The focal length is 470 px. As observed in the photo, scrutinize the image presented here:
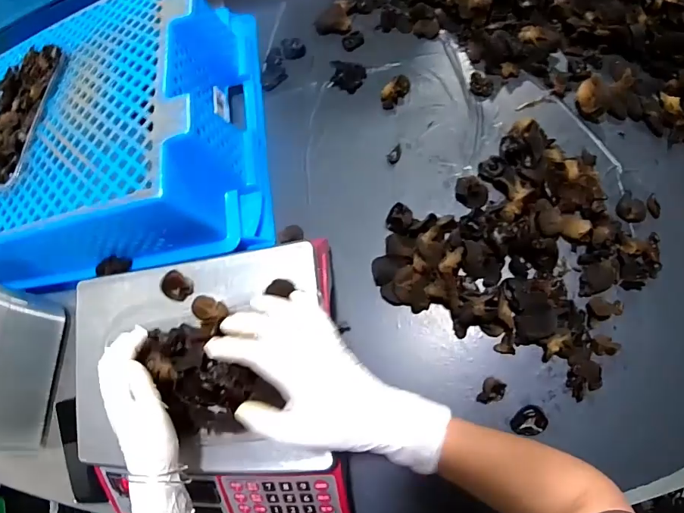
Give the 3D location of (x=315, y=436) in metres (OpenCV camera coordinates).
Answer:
(-0.016, 0.129, 0.315)

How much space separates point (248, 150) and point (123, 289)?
235 mm

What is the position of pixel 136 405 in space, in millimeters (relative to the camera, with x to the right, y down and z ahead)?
(-165, 127, 345)

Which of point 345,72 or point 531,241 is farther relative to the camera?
point 345,72

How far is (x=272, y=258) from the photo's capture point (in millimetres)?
453

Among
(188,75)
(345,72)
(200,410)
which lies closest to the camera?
(200,410)

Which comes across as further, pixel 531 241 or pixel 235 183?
pixel 235 183

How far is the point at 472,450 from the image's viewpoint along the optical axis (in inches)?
11.40

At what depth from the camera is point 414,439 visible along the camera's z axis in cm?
31.4

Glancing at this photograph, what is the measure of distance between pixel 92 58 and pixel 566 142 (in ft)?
2.000

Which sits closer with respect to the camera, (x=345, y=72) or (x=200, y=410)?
(x=200, y=410)

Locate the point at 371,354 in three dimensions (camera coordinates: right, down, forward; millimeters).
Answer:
(34, 110, 518)

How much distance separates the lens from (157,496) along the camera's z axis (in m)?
0.335

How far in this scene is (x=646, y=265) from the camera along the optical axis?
1.458 ft

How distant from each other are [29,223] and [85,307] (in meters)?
0.126

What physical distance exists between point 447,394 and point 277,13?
0.605m

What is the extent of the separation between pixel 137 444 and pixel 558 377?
0.422 metres

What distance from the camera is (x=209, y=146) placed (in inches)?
18.97

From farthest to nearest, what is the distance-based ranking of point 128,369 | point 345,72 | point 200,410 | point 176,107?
1. point 345,72
2. point 176,107
3. point 200,410
4. point 128,369

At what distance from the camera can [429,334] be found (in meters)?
0.502

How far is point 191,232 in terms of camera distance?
1.757 feet

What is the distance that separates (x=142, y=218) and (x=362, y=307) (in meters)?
0.265

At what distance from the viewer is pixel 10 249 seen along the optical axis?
504 mm
